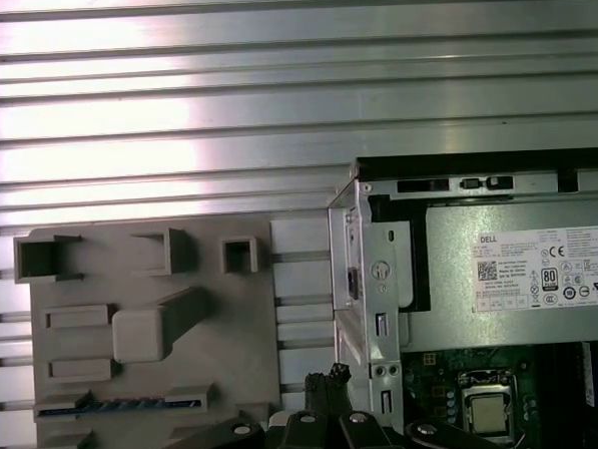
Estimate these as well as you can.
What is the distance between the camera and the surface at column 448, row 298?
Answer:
About 208mm
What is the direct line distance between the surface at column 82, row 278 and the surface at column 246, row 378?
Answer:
About 173mm
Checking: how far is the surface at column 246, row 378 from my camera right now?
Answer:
About 352mm
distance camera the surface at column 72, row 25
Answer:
About 375mm
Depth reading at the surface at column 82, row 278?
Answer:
About 354mm
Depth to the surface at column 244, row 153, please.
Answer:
About 369mm
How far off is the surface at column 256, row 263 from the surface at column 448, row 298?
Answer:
About 159mm
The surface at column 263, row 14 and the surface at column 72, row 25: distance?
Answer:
About 180mm
